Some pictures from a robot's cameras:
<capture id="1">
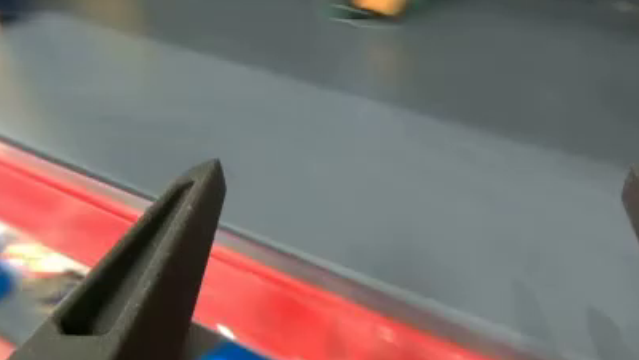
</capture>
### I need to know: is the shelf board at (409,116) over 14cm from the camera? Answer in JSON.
{"answer": true}

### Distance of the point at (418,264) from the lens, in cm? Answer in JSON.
{"answer_cm": 20.6}

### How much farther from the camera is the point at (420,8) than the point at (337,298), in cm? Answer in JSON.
{"answer_cm": 16.3}

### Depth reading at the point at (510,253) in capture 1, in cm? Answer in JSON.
{"answer_cm": 20.6}

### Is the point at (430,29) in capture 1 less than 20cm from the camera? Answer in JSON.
{"answer": false}

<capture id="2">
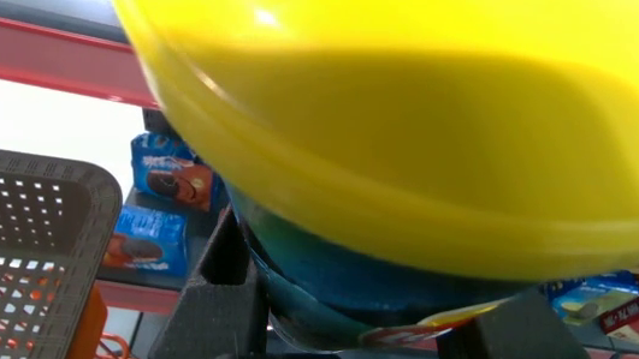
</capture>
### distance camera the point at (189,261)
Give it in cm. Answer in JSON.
{"answer_cm": 55.8}

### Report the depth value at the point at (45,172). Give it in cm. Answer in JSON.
{"answer_cm": 24.6}

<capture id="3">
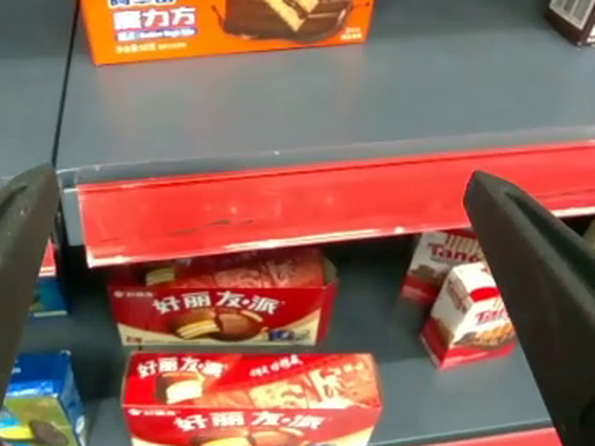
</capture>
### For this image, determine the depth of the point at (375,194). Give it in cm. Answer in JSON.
{"answer_cm": 26.2}

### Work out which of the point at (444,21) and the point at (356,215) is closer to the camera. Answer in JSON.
{"answer": "point at (356,215)"}

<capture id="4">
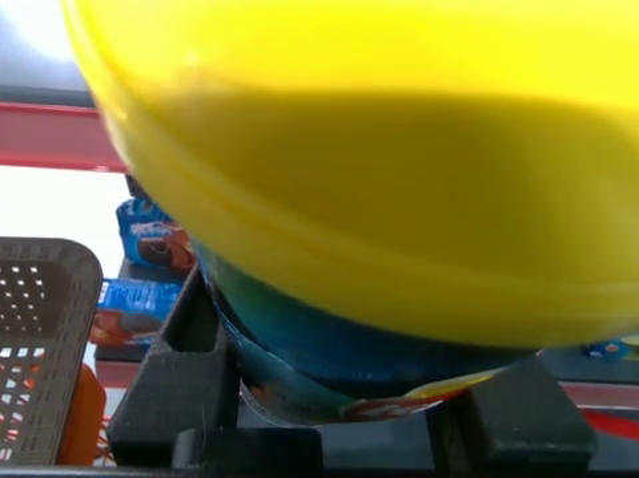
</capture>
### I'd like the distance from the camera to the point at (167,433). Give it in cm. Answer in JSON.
{"answer_cm": 6.5}

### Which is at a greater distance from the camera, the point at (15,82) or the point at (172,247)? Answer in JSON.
{"answer": "point at (172,247)"}

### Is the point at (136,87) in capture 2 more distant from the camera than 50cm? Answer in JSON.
{"answer": false}

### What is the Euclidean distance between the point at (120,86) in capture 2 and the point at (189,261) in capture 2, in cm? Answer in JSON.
{"answer_cm": 35.2}

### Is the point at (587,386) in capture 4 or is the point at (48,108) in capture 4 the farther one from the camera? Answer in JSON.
{"answer": "point at (587,386) in capture 4"}

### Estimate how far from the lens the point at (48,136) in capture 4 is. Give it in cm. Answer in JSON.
{"answer_cm": 25.2}

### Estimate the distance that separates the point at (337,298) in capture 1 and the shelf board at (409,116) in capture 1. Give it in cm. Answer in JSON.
{"answer_cm": 11.7}

